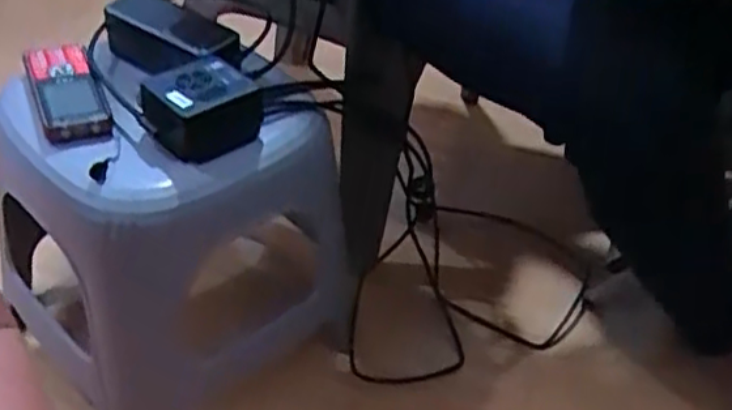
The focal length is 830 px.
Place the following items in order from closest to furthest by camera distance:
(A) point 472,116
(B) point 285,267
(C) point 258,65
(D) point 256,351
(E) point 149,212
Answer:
(E) point 149,212 < (C) point 258,65 < (D) point 256,351 < (B) point 285,267 < (A) point 472,116

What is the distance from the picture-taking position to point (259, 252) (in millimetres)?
1008

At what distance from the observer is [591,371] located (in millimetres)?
911

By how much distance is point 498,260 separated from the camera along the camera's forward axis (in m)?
1.132

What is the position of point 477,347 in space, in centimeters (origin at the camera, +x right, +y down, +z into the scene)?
(13.4, 17.2, 99.8)

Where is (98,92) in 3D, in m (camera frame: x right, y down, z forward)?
(-0.220, -0.093, 0.673)

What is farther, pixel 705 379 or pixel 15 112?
pixel 705 379

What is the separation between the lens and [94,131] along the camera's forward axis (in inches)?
25.68

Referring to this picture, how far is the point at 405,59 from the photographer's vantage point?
30.29 inches

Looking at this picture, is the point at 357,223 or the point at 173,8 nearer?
the point at 173,8

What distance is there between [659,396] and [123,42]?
2.118 feet

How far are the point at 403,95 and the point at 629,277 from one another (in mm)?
369

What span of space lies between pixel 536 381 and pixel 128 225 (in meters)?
0.512

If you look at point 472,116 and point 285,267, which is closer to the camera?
point 285,267

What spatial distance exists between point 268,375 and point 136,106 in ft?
1.039

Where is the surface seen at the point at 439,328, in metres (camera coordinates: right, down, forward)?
(0.093, 0.156, 1.050)

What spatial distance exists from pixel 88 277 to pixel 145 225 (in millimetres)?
62

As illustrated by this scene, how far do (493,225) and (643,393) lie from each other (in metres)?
0.314

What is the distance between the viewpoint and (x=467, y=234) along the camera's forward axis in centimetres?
116.5

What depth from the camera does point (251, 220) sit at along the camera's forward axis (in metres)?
0.970

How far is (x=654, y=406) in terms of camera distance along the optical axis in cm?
86.2

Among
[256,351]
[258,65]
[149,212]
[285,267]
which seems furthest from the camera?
[285,267]

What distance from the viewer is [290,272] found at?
1002 millimetres
